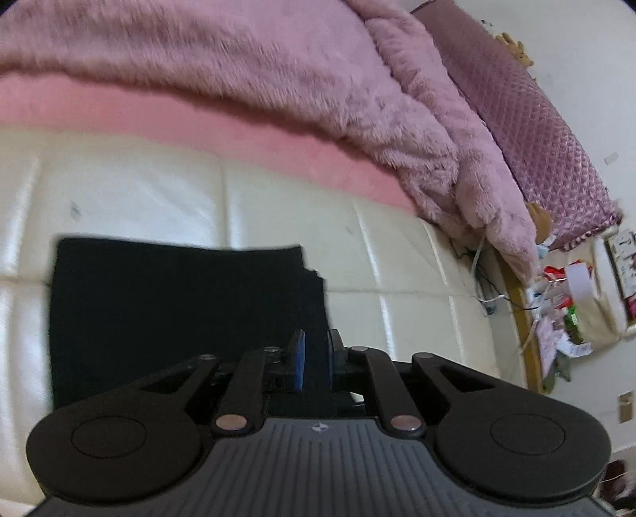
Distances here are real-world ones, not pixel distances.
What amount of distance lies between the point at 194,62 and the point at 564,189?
142.3cm

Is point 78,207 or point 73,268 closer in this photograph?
point 73,268

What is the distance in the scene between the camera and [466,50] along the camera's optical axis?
4.274ft

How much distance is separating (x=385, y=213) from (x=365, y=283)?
15.4cm

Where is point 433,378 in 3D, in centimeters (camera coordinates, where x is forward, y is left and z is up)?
(7.7, -3.3, -3.3)

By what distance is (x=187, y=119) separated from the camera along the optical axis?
286 millimetres

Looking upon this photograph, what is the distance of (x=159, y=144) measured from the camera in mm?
263

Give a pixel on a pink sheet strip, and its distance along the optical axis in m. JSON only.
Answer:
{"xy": [239, 135], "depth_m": 0.332}

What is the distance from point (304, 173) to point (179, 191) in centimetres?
18.1

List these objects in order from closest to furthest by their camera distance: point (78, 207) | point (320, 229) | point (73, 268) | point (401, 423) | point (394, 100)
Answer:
1. point (401, 423)
2. point (73, 268)
3. point (78, 207)
4. point (320, 229)
5. point (394, 100)

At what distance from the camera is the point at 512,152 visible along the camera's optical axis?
44.67 inches

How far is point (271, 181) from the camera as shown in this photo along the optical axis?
0.341 meters

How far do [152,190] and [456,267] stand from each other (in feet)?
1.815

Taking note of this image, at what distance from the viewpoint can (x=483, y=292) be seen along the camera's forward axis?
2.040ft

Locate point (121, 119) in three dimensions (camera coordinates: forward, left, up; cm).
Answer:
(23.8, 21.3, 15.6)

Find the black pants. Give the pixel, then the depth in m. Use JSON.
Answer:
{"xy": [179, 310], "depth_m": 0.203}

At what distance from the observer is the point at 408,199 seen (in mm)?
540

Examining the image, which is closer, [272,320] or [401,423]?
[401,423]

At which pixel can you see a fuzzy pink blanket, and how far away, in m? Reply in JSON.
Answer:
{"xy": [278, 80], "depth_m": 0.317}

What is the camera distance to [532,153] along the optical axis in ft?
3.494

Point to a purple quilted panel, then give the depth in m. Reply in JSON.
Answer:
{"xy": [537, 127], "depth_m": 1.044}
